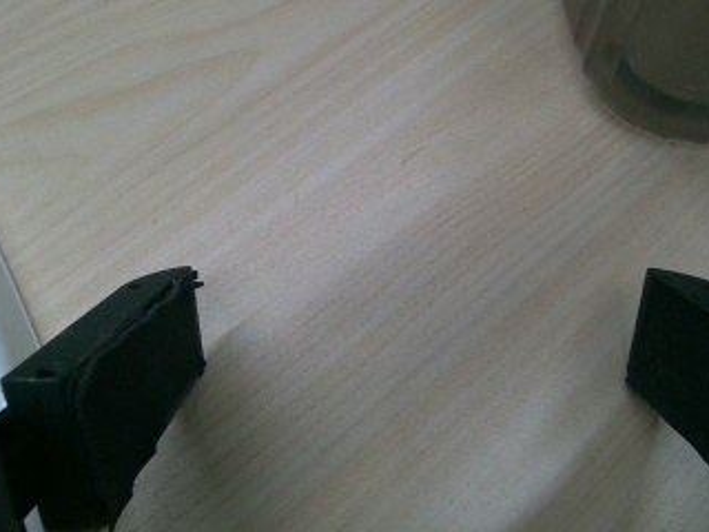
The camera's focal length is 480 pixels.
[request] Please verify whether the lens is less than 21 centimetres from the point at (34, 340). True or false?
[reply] True.
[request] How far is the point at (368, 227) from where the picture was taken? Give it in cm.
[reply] Around 11.8 centimetres.
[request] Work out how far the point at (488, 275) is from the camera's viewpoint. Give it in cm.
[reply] Around 11.1 centimetres.
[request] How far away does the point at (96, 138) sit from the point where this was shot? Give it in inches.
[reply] Around 5.2 inches.
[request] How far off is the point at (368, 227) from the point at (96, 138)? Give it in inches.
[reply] Around 3.1 inches.
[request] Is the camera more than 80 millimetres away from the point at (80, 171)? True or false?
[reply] True.
